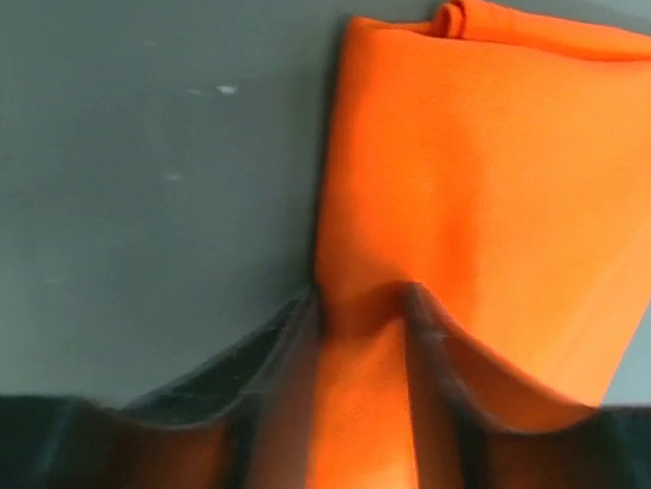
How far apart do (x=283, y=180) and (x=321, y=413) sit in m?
0.064

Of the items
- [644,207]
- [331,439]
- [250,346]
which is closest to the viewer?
[250,346]

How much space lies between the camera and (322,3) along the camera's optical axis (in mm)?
117

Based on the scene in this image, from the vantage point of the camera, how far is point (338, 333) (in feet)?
0.469

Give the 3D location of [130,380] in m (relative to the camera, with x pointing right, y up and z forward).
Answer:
(-0.046, -0.032, 0.135)

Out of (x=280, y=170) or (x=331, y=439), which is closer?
(x=280, y=170)

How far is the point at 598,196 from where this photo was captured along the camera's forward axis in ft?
0.539

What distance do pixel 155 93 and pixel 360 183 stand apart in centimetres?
4.8

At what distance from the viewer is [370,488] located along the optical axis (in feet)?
0.553

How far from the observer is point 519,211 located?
0.147 metres

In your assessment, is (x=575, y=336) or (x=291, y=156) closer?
(x=291, y=156)

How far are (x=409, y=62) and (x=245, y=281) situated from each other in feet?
0.217

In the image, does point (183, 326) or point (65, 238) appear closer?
point (65, 238)

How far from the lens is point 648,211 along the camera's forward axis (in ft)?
0.605

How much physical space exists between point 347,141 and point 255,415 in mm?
71

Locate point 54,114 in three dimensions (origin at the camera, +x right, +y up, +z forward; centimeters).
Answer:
(-4.7, 2.3, 9.9)

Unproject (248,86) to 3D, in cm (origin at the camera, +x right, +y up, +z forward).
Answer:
(-1.6, 3.3, 11.6)

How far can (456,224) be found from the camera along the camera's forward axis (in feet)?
0.457

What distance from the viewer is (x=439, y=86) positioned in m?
0.121

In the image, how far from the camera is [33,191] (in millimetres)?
103

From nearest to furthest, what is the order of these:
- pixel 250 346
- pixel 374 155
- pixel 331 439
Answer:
pixel 250 346
pixel 374 155
pixel 331 439

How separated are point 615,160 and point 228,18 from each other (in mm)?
122

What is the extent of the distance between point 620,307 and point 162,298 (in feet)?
0.572
